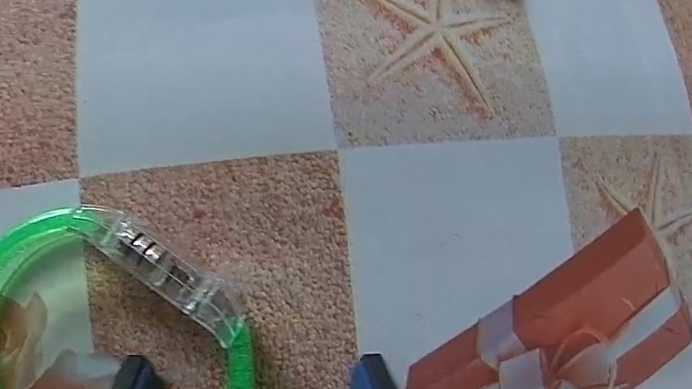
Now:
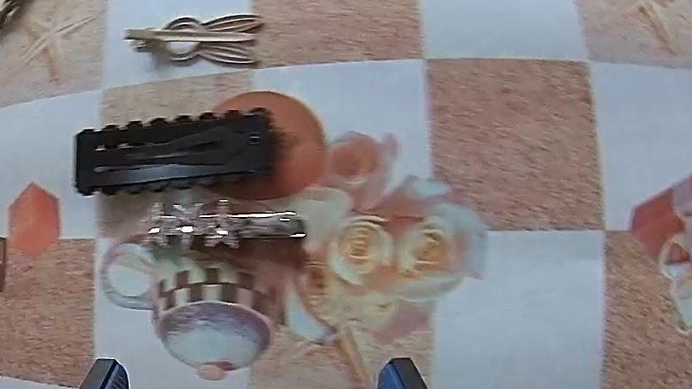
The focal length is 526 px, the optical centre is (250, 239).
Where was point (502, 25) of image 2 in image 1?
[199, 110]
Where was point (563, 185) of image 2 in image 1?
[292, 348]
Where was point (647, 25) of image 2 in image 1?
[445, 77]
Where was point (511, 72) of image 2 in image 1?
[208, 183]
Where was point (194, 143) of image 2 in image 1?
out of view
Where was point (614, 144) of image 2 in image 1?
[380, 274]
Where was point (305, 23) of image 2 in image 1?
out of view
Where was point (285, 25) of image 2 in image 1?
out of view
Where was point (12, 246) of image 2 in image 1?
out of view
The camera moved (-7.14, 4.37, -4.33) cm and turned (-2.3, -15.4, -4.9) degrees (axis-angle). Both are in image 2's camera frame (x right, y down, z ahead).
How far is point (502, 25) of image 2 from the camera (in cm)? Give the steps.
Match in image 1: (199, 110)
Lens distortion: too large to triangulate
Estimated depth ≈ 17.3 cm
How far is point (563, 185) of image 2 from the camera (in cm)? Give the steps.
Match in image 1: (292, 348)
Lens distortion: too large to triangulate
Estimated depth ≈ 16.6 cm
